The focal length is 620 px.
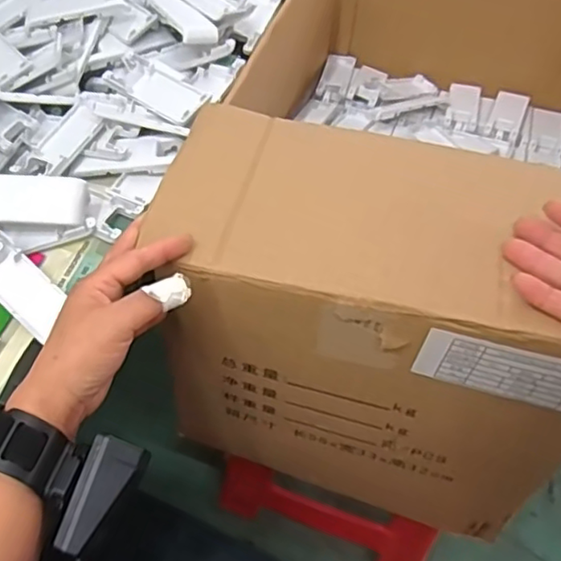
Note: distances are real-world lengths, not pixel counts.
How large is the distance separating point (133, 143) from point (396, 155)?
21.7 centimetres

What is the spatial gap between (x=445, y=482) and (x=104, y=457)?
1.086ft

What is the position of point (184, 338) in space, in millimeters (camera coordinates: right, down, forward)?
(-81, 49, 503)

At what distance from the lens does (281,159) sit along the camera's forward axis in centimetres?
49.7

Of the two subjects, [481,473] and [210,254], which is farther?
[481,473]

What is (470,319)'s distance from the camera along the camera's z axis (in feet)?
1.327

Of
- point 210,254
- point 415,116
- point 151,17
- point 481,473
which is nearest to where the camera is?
point 210,254

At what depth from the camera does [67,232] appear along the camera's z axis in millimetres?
472

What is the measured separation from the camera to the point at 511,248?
17.44 inches

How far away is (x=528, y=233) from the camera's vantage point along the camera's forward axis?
0.453m

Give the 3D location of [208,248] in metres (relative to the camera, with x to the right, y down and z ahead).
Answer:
(-0.052, -0.022, 0.434)

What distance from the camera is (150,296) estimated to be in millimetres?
369

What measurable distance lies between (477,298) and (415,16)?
22.15 inches

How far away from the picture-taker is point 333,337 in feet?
1.446

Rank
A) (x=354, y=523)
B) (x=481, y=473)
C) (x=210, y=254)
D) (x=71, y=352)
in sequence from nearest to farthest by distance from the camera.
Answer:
1. (x=71, y=352)
2. (x=210, y=254)
3. (x=481, y=473)
4. (x=354, y=523)

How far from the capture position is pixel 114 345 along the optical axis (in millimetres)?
357

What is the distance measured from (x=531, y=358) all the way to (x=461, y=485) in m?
0.192

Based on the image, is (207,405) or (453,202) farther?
(207,405)

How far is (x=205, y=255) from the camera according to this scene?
42.9 cm

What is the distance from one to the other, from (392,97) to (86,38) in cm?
42.7

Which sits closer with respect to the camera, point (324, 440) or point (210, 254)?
point (210, 254)

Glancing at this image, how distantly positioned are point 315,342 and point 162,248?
0.428 ft

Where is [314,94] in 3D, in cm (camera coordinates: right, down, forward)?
(3.9, -24.4, 85.0)
